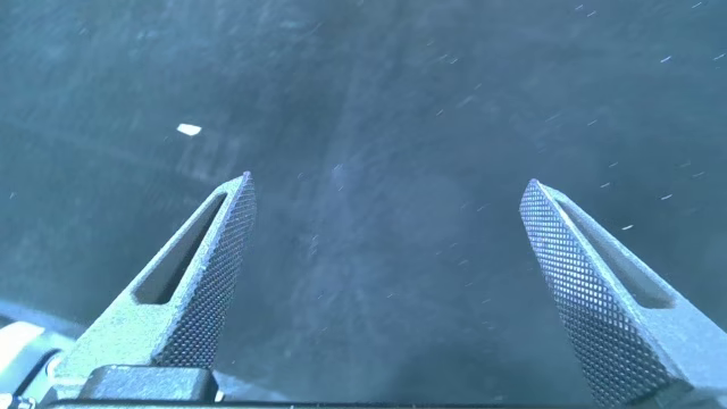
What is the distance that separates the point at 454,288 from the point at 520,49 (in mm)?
221

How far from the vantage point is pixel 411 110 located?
330mm

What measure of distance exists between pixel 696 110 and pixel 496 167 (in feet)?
0.57

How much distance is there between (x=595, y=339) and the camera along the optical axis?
0.303 ft

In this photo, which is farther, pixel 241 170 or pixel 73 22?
pixel 73 22

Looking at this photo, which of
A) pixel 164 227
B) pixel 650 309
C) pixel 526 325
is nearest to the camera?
pixel 650 309

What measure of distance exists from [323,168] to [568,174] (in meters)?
0.21

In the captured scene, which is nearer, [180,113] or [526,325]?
[526,325]

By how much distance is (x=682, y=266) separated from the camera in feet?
0.94

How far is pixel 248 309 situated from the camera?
311 mm

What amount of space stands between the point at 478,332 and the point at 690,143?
0.771 feet

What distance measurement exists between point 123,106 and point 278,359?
10.95 inches

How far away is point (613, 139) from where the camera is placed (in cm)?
30.8

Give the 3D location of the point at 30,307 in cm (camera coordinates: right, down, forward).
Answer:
(-29.3, 8.8, 32.3)

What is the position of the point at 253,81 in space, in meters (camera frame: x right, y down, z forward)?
(-0.101, -0.121, 0.349)

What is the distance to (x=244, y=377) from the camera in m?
0.30

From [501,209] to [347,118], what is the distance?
156 mm

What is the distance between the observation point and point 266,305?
0.31 metres

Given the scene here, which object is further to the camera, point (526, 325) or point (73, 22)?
point (73, 22)

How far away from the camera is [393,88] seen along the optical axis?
336 mm

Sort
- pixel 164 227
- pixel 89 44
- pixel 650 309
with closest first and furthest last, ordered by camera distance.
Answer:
pixel 650 309 < pixel 164 227 < pixel 89 44

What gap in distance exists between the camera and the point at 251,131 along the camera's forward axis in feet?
1.11

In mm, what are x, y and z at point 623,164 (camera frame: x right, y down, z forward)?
(218, -37, 304)
